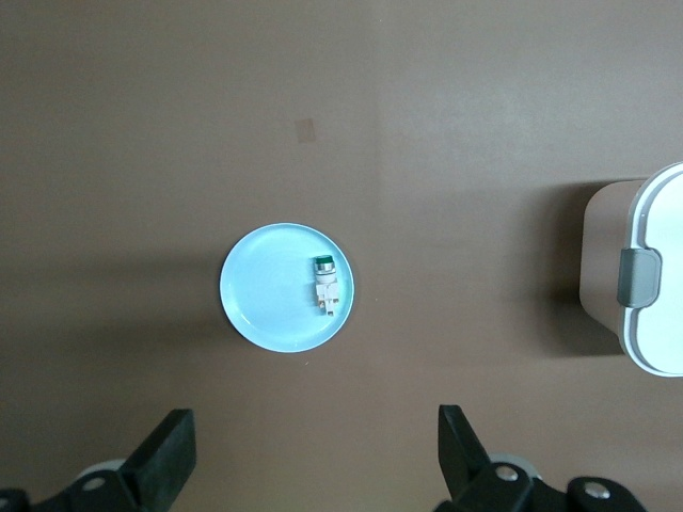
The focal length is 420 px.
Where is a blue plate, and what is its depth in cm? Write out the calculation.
Position in the image: (269, 299)
Edge pixels: (220, 288), (353, 288)
Size in pixels = 353 − 220 = 133 px
Real size ≈ 18.5 cm
Distance = focal length × real size / size in pixels = 420 × 18.5 / 133 = 58.4 cm
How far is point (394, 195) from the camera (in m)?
0.563
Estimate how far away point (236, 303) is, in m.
0.581
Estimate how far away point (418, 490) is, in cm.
65.1
